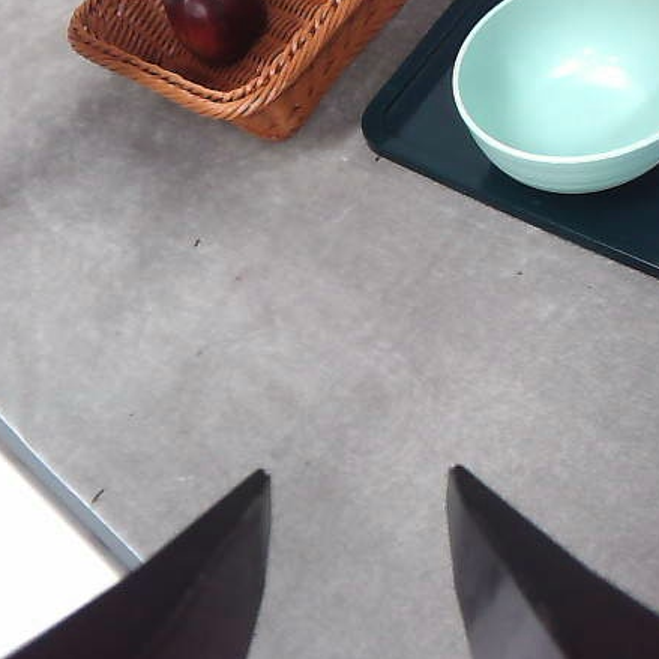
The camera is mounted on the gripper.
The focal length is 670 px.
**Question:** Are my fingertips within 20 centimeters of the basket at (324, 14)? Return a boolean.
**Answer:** False

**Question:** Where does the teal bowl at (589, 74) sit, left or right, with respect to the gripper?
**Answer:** right

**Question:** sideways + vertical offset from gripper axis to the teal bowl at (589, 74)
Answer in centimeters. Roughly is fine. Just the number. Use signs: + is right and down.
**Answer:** [13, -7]

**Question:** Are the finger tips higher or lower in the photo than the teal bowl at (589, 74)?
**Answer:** Lower

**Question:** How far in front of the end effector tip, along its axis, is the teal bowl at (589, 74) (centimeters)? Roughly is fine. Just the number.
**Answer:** 30

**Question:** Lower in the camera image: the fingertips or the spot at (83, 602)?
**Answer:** The spot at (83, 602)

